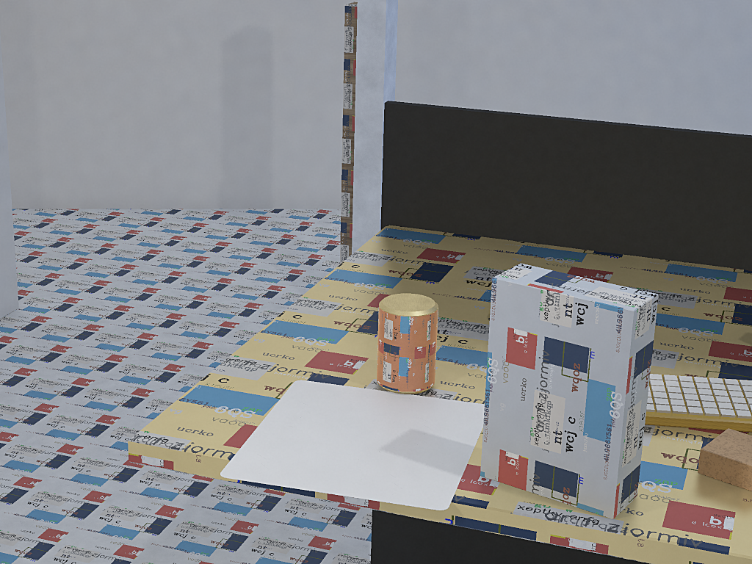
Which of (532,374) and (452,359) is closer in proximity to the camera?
(532,374)

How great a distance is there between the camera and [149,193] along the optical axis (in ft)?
16.52

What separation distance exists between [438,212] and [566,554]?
681mm

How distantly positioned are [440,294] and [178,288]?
2.35 m

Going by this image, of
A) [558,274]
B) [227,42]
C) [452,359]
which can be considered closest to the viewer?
[558,274]

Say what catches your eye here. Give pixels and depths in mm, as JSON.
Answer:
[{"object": "can", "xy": [407, 343], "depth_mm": 1591}]

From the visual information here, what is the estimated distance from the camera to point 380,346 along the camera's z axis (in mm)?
1615

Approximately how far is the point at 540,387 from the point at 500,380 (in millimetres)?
48

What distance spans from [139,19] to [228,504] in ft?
8.16

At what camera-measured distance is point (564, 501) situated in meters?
1.36

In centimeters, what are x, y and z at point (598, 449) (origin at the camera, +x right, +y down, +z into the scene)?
(22.7, 17.1, 132.4)

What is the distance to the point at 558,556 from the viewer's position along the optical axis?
2399mm

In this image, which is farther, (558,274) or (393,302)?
(393,302)

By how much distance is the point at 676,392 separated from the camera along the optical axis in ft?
5.27

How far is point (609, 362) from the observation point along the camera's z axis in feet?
4.23

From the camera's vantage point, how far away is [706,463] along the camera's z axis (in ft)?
4.69

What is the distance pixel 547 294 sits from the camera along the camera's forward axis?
4.299 feet

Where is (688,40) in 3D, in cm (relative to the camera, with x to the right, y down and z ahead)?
(121.4, -94.0, 504.0)
